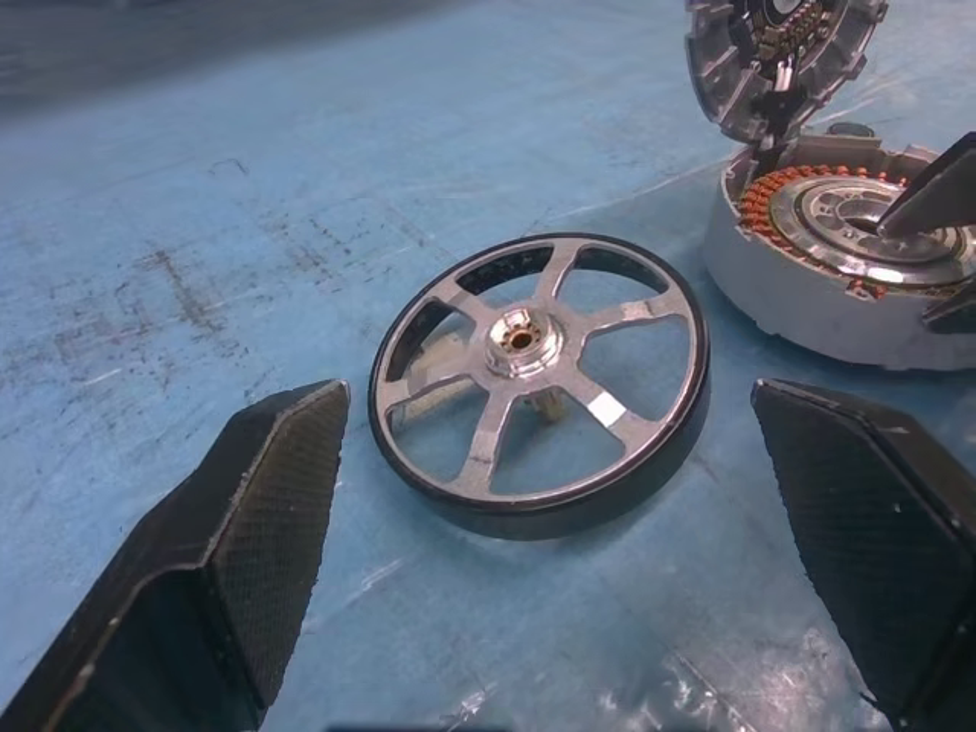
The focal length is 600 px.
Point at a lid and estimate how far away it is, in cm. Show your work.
Pixel: (767, 60)
Edge pixels: (691, 71), (859, 71)
Span in the image = 859 - 691 = 168 px
Physical span ≈ 4.6 cm
Depth = focal length · physical span / span in the image = 600 · 4.6 / 168 = 16.4 cm
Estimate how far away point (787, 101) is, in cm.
17.7
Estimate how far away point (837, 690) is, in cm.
11.6
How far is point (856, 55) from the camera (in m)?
0.163
